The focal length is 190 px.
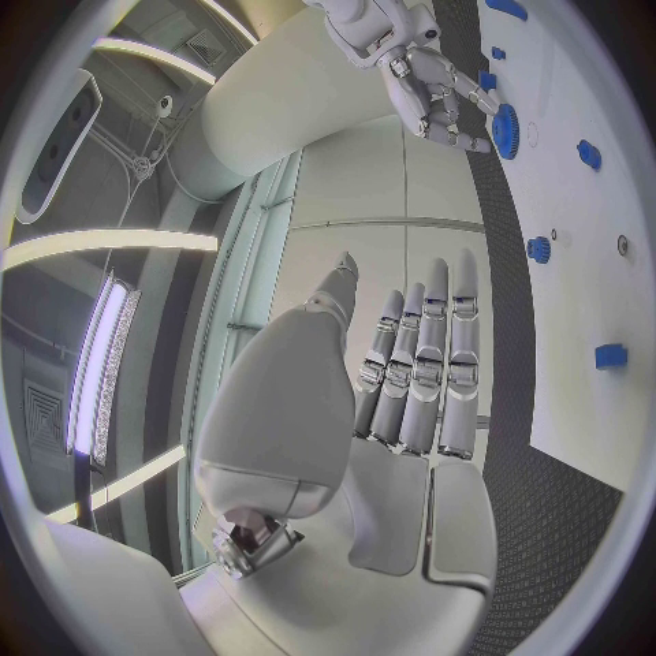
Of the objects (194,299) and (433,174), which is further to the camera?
(194,299)

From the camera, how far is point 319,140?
1438 mm

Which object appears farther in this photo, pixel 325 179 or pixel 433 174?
pixel 325 179

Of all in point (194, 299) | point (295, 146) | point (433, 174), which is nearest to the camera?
point (433, 174)

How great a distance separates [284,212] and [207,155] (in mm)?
921

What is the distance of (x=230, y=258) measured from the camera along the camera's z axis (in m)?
1.727

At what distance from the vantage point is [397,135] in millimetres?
1127

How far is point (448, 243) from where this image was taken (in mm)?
897

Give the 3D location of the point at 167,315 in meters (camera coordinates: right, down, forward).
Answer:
(-1.627, -0.135, 1.409)

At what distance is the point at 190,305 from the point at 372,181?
6.168 feet

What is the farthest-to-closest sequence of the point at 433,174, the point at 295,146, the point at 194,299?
the point at 194,299
the point at 295,146
the point at 433,174

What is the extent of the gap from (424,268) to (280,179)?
6.495 feet

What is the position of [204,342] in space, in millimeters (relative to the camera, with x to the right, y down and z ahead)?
(-1226, 79, 1537)

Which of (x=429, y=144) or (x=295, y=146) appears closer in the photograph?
(x=429, y=144)

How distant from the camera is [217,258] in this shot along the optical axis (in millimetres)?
1579

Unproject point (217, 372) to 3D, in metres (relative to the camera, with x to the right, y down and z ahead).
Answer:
(-1.186, 0.336, 1.704)

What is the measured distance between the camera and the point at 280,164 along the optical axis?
204.2 centimetres

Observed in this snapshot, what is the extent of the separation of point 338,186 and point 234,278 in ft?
4.271

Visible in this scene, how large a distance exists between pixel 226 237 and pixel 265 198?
2.396 ft

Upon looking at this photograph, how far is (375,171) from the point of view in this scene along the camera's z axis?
3.768ft

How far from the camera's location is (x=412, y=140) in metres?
1.072

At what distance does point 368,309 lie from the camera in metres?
1.021

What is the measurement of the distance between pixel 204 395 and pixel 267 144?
190.3 cm
